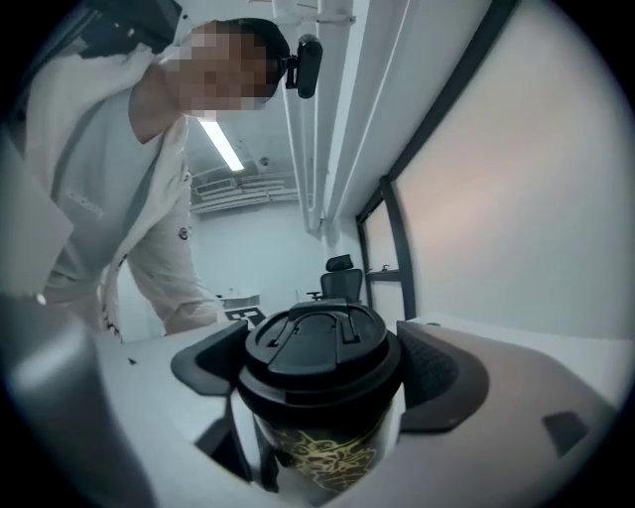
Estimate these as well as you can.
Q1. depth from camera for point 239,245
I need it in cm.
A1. 295.8

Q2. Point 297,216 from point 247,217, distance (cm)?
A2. 109.9

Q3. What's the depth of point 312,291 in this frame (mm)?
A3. 2825

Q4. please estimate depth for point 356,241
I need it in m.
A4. 2.000

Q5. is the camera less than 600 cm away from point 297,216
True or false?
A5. true

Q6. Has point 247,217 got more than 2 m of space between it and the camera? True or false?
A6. true

